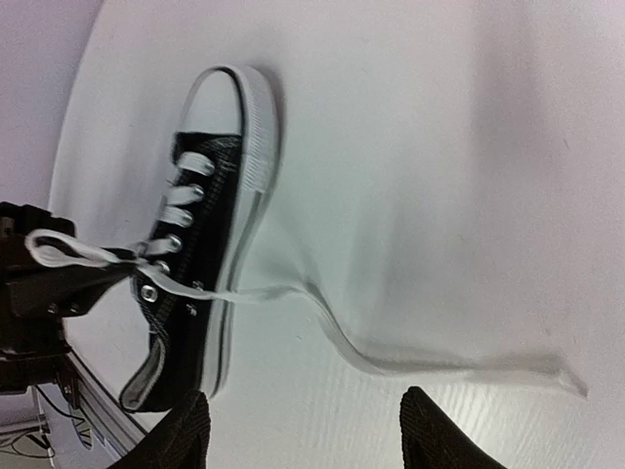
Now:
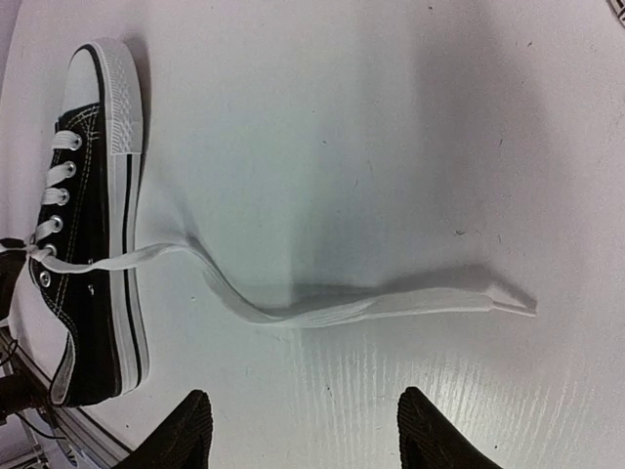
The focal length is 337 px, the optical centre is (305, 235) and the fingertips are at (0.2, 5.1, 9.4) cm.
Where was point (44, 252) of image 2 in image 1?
[154, 268]
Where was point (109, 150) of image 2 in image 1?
[242, 185]
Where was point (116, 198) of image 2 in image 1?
[236, 231]
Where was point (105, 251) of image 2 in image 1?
[215, 278]
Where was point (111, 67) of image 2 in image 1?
[255, 102]
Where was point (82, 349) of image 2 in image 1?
[169, 363]
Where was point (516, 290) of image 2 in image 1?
[576, 379]
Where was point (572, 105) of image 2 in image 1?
out of view
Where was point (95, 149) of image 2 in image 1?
[227, 180]
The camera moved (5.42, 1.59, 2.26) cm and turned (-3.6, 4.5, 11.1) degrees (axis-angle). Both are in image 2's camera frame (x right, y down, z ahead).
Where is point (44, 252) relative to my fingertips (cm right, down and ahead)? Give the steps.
Match in image 1: (154, 268)
Lens distortion: too large to triangulate
Depth ≈ 15.5 cm
Right of the camera ≈ -15.1 cm
Down from the camera ≈ 1.0 cm
Offset = (right, down, depth) - fingertips = (-15.1, 1.0, 15.5) - (0.2, 5.1, 9.4) = (-15.3, -4.1, 6.1) cm
Would closing now pinch that exact spot? no
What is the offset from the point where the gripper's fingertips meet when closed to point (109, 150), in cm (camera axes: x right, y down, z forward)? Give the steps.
Match in image 1: (242, 185)
Lens distortion: too large to triangulate
Depth ≈ 16.8 cm
Right of the camera ≈ -11.3 cm
Down from the camera ≈ -4.8 cm
Offset = (right, down, depth) - fingertips = (-11.3, -4.8, 16.8) - (0.2, 5.1, 9.4) = (-11.5, -9.9, 7.4) cm
Would closing now pinch that exact spot? no
